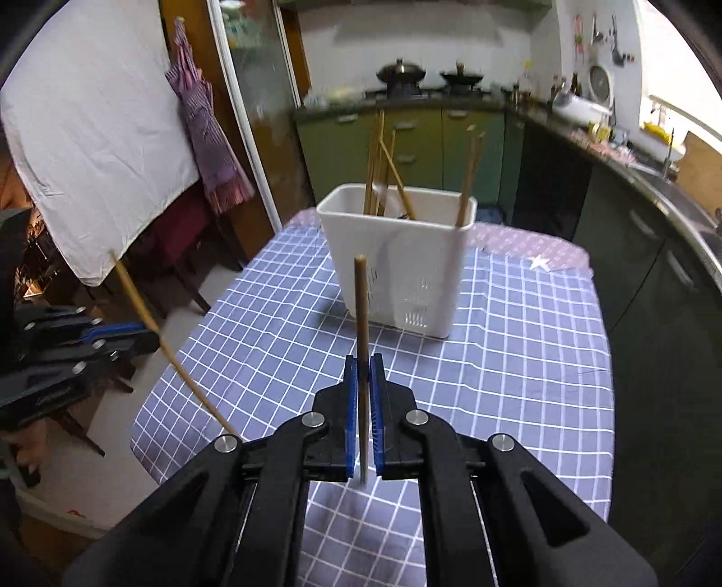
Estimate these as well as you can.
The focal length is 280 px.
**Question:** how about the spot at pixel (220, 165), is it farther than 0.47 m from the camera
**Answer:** yep

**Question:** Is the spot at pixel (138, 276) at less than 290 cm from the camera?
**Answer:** yep

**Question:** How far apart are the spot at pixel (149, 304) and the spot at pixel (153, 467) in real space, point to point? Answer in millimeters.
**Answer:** 1848

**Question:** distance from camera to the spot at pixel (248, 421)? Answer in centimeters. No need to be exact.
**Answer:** 28

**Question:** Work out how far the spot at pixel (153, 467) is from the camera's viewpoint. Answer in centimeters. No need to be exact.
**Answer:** 23

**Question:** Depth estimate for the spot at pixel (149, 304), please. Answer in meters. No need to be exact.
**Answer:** 1.59

